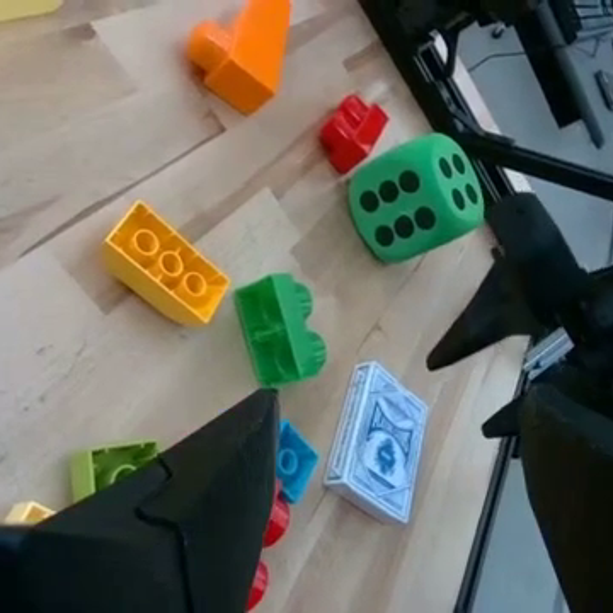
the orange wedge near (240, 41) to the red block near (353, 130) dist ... 4.4 inches
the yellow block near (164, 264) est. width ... 1.5 inches
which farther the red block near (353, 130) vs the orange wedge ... The red block
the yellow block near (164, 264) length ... 2.6 inches
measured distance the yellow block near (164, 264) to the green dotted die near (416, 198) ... 7.7 inches
